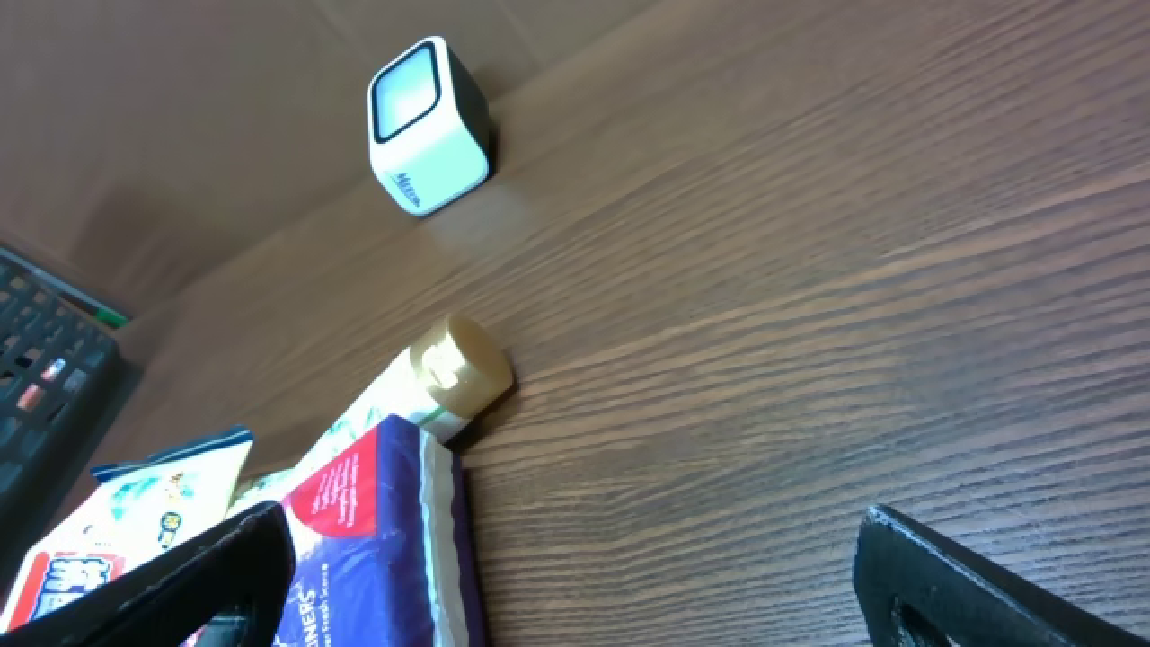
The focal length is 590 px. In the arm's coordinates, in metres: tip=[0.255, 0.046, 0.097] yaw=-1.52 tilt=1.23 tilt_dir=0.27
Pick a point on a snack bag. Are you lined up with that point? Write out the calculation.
Snack bag: at (126, 529)
Going straight down, the gripper lands: below the image
Offset right in the image ≈ -0.317 m
Offset up in the image ≈ 0.086 m
Image right, in the arm's axes = (cos(yaw), sin(yaw)) = (cos(-1.52), sin(-1.52)) = (0.051, -0.999)
Image up, in the arm's axes = (-sin(yaw), cos(yaw)) = (0.999, 0.051)
Move = offset right * image right + offset up * image up = -0.317 * (0.051, -0.999) + 0.086 * (0.999, 0.051) = (0.070, 0.321) m
Target = tip + move = (0.255, 0.046) + (0.070, 0.321) = (0.325, 0.367) m
Length of the move = sqrt(0.070^2 + 0.321^2) = 0.329 m
Lined up (within 0.02 m)? 0.329 >= 0.02, so no
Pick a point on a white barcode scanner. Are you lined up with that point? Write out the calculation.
White barcode scanner: at (428, 126)
Going straight down, the gripper lands: below the image
Offset right in the image ≈ -0.168 m
Offset up in the image ≈ 0.374 m
Image right, in the arm's axes = (cos(yaw), sin(yaw)) = (cos(-1.52), sin(-1.52)) = (0.051, -0.999)
Image up, in the arm's axes = (-sin(yaw), cos(yaw)) = (0.999, 0.051)
Move = offset right * image right + offset up * image up = -0.168 * (0.051, -0.999) + 0.374 * (0.999, 0.051) = (0.365, 0.187) m
Target = tip + move = (0.255, 0.046) + (0.365, 0.187) = (0.620, 0.233) m
Length of the move = sqrt(0.365^2 + 0.187^2) = 0.410 m
Lined up (within 0.02 m)? 0.410 >= 0.02, so no
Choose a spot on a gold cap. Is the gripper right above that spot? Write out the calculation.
Gold cap: at (459, 362)
Going straight down, the gripper lands: below the image
Offset right in the image ≈ -0.107 m
Offset up in the image ≈ 0.129 m
Image right, in the arm's axes = (cos(yaw), sin(yaw)) = (cos(-1.52), sin(-1.52)) = (0.051, -0.999)
Image up, in the arm's axes = (-sin(yaw), cos(yaw)) = (0.999, 0.051)
Move = offset right * image right + offset up * image up = -0.107 * (0.051, -0.999) + 0.129 * (0.999, 0.051) = (0.123, 0.113) m
Target = tip + move = (0.255, 0.046) + (0.123, 0.113) = (0.378, 0.159) m
Length of the move = sqrt(0.123^2 + 0.113^2) = 0.167 m
Lined up (within 0.02 m)? 0.167 >= 0.02, so no
